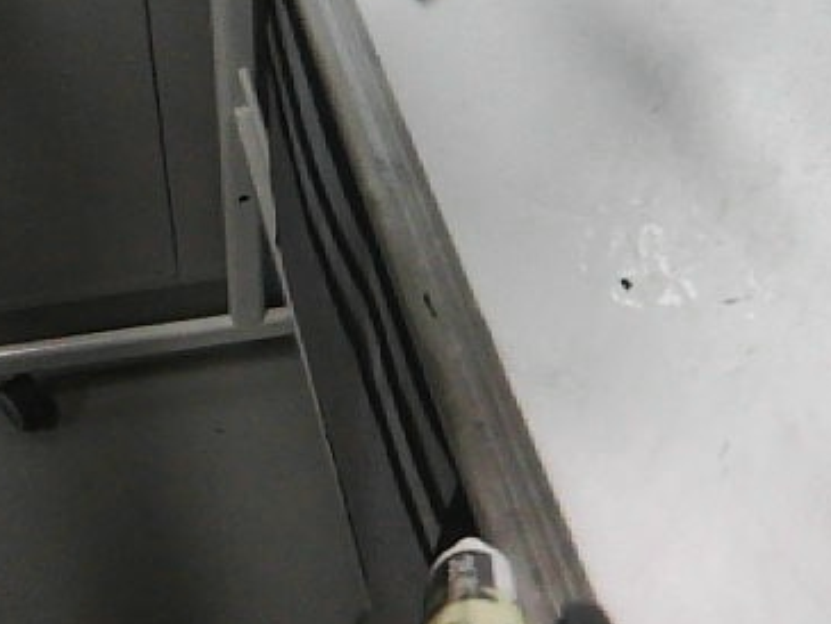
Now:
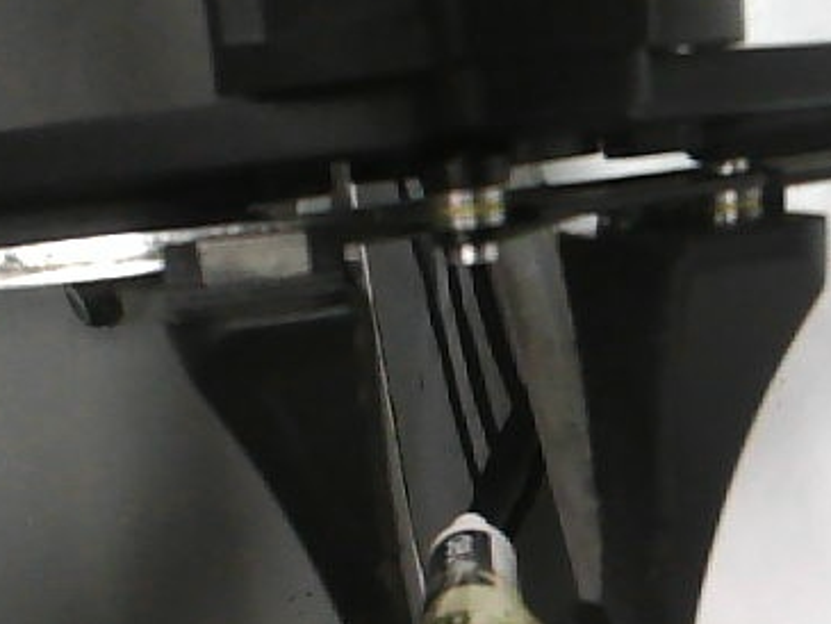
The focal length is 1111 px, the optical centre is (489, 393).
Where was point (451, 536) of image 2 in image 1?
moved
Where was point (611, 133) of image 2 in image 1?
moved
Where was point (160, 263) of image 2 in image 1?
moved
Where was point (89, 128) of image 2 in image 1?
moved
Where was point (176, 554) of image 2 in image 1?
out of view
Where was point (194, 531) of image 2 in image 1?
out of view
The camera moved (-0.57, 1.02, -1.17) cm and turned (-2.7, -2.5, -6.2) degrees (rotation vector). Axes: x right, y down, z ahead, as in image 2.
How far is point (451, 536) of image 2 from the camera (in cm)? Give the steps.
In image 1: it moved, so can't triangulate
Depth ≈ 13.0 cm
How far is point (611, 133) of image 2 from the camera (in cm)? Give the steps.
In image 1: it moved, so can't triangulate
Depth ≈ 13.3 cm
